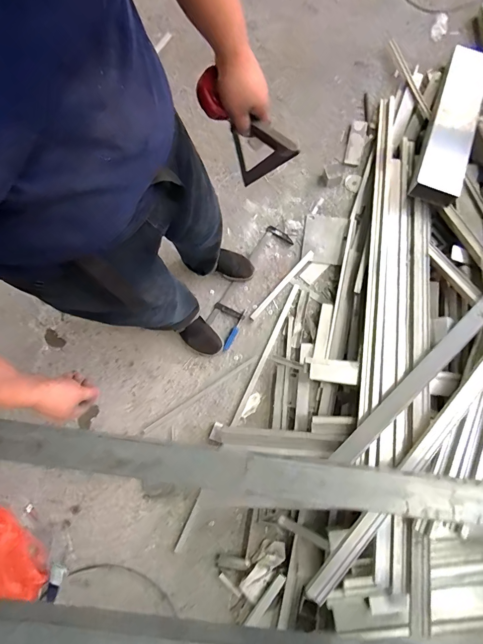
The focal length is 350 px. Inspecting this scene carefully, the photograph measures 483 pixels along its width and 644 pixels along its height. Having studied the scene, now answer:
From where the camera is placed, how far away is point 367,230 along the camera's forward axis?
134.4 centimetres

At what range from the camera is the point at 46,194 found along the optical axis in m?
0.32

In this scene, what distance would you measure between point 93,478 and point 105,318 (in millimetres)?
806

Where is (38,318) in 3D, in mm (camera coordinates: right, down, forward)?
(-776, -14, 1319)

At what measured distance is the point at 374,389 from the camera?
1.10 m

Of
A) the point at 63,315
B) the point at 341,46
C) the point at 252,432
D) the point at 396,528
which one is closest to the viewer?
the point at 396,528

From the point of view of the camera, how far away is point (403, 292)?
3.993ft

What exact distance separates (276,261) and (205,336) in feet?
1.33

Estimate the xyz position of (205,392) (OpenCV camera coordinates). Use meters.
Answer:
(-0.130, 0.258, 1.267)

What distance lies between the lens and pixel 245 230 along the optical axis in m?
1.39

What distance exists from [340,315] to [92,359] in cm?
93.1

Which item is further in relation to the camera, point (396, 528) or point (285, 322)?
point (285, 322)

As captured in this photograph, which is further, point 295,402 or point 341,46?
point 341,46

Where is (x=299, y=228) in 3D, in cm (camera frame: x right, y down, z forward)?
(23.2, -37.0, 137.4)

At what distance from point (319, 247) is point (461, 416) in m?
0.76

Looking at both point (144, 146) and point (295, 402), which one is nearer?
point (144, 146)

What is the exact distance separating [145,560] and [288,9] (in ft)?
7.95

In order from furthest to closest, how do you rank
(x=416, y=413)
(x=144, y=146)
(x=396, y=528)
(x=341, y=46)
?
(x=341, y=46)
(x=416, y=413)
(x=396, y=528)
(x=144, y=146)

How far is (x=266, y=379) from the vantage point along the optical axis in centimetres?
125.7

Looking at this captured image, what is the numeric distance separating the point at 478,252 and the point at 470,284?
138 mm

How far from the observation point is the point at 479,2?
150.0 centimetres

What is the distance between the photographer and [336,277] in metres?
1.30

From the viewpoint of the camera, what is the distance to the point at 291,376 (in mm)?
1243
